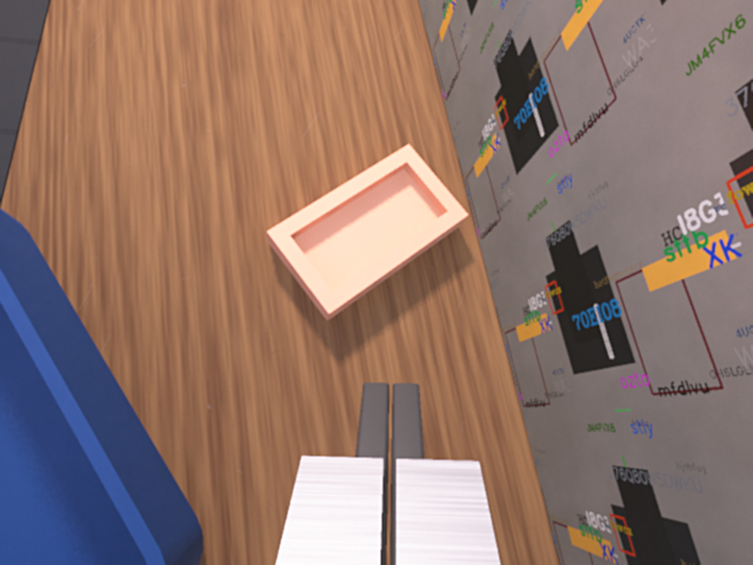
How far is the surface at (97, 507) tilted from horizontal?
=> 0 degrees.
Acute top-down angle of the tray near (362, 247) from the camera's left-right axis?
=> 38 degrees.
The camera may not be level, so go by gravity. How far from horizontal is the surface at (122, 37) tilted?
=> 0 degrees.
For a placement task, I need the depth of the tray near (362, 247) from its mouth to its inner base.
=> 0.8 cm.
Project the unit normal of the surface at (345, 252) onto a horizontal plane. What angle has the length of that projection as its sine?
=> 0 degrees.
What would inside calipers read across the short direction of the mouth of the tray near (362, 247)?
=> 3.7 cm.
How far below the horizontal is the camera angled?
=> 71 degrees.
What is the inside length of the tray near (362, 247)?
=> 7.9 cm.
